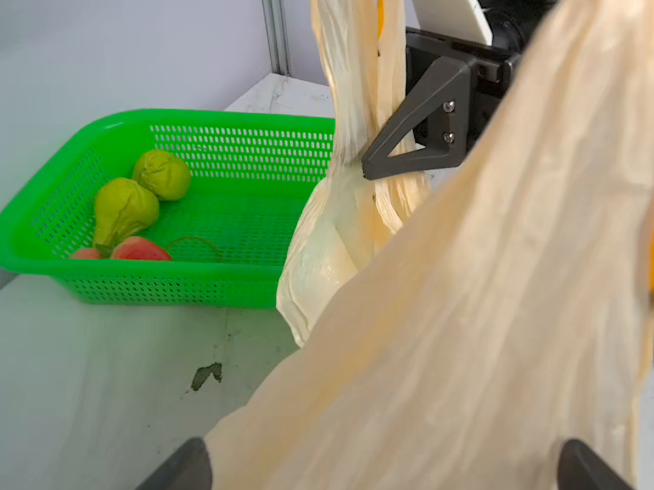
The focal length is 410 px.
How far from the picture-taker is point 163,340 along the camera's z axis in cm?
46.4

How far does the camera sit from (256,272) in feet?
1.280

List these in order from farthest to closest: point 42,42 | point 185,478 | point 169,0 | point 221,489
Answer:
1. point 169,0
2. point 42,42
3. point 221,489
4. point 185,478

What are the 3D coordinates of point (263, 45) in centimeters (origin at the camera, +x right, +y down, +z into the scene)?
(-12.5, -38.8, 86.7)

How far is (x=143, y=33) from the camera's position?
2.030ft

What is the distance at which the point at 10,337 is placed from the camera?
47.8cm

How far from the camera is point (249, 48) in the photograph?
0.831 metres

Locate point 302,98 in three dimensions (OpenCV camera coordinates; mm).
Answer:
(-43, -267, 807)

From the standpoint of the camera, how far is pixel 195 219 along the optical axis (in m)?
0.578

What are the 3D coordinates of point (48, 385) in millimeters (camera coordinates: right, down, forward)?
(-260, 124, 441)

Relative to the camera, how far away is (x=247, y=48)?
0.821 m

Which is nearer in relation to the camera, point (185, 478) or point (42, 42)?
point (185, 478)

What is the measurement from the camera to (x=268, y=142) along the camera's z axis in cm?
58.1

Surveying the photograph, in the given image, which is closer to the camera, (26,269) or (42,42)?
(26,269)

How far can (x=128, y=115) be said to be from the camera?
580mm

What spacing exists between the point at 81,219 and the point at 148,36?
0.272 meters

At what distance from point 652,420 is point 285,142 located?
0.521 meters

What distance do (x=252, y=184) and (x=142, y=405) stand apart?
302 millimetres

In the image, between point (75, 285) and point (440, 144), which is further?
point (75, 285)

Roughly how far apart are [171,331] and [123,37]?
15.18 inches

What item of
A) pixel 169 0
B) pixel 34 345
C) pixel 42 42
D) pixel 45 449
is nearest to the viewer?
pixel 45 449

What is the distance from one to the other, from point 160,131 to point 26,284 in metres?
0.229

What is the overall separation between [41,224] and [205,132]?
20.9 cm
